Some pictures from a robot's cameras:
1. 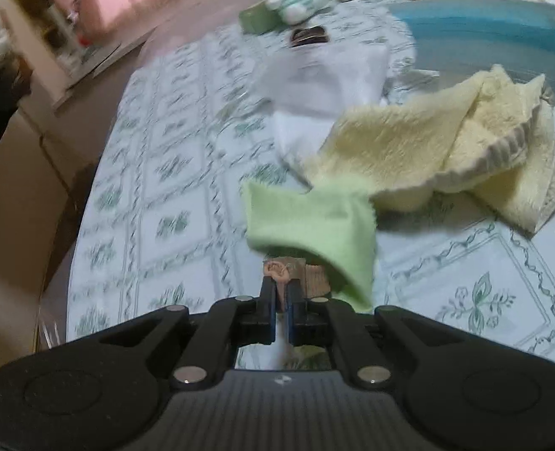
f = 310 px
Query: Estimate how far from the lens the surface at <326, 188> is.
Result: Looks like 21.6 cm.
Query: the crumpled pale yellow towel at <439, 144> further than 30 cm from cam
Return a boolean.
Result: False
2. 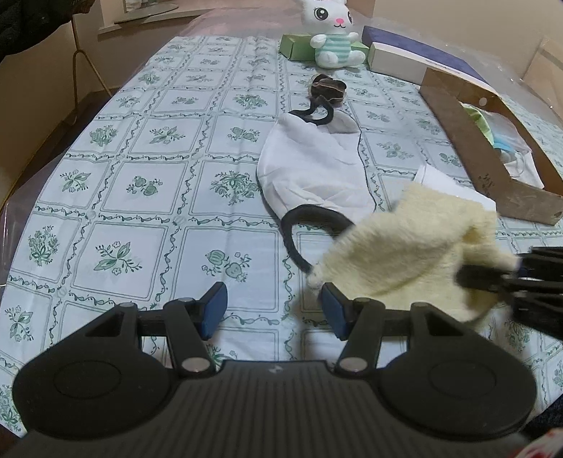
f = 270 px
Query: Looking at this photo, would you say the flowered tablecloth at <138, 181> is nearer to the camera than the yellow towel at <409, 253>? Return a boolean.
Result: False
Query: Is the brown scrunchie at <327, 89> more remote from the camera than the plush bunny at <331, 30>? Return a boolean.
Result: False
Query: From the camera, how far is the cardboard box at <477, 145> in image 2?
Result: About 29.8 cm.
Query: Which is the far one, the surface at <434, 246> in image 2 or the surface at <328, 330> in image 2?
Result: The surface at <328, 330> in image 2 is further away.
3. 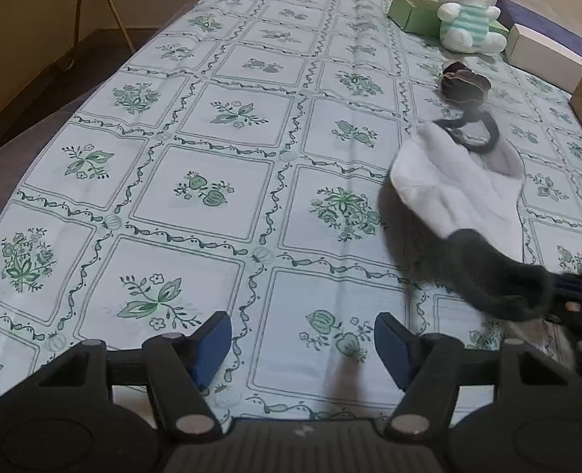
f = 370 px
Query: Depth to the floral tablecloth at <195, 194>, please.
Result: Looks like 24.3 cm.
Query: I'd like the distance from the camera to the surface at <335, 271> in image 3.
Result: Roughly 21.8 cm from the viewpoint.
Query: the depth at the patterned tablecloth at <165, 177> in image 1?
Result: Around 34.0 cm.
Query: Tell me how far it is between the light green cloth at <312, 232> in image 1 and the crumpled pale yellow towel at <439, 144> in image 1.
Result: My estimate is 10.4 cm.
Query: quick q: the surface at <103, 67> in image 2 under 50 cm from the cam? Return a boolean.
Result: False
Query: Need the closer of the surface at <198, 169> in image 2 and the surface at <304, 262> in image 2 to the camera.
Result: That's the surface at <304, 262> in image 2.
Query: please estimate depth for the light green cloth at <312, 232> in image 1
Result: 18.5 cm or so.
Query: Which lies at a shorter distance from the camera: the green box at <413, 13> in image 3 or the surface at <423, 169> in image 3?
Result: The surface at <423, 169> in image 3, it seems.
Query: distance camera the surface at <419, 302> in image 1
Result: Somewhere near 17.6 cm.
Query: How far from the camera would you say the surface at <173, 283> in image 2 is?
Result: Looks like 20.0 cm.
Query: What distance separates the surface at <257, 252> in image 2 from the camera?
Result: I'd say 22.4 cm.
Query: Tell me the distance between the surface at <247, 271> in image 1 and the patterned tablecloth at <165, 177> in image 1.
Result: Close to 17.3 cm.
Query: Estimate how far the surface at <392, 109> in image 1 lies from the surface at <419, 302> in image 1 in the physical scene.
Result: Looks like 12.5 cm.
